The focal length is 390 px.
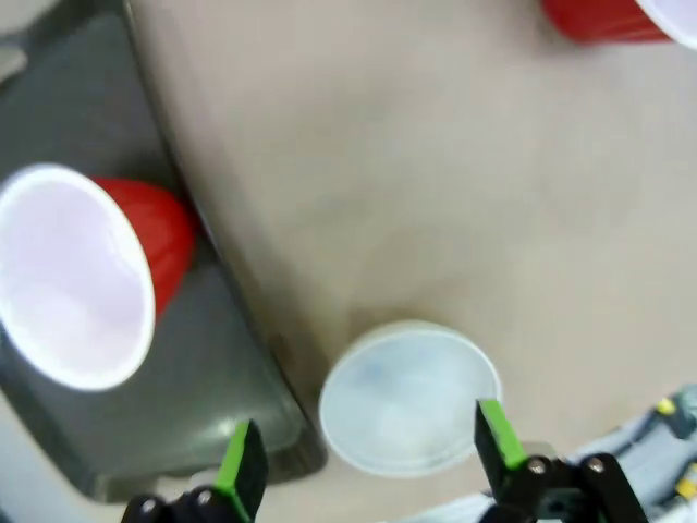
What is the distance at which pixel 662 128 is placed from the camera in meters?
0.251

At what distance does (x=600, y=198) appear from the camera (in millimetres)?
263

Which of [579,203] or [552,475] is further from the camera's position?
[579,203]

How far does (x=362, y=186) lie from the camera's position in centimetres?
23.7

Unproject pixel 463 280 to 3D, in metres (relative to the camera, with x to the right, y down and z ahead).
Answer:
(0.086, 0.007, 0.266)

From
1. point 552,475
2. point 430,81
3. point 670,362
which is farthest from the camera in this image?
point 670,362

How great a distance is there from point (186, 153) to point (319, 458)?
9.66 inches

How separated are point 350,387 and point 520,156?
0.197 m

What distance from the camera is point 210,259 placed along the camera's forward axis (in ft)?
0.777

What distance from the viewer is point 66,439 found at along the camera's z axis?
0.894 ft

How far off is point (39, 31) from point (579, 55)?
1.244 ft

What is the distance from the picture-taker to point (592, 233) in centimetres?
27.1

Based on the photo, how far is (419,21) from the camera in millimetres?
207

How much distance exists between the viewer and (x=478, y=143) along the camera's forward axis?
238mm

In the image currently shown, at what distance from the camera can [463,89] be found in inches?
8.90

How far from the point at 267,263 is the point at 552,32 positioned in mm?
259

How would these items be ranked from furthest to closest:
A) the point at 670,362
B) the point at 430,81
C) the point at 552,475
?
1. the point at 670,362
2. the point at 430,81
3. the point at 552,475

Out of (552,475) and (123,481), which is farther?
(123,481)

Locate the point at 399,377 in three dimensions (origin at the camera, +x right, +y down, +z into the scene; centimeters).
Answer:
(4.3, 7.8, 27.7)

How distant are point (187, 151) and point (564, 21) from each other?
0.261 meters

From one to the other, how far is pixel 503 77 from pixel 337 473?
0.331m

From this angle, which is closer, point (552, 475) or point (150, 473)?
point (552, 475)

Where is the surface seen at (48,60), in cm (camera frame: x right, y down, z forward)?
(-18.5, -13.3, 17.5)
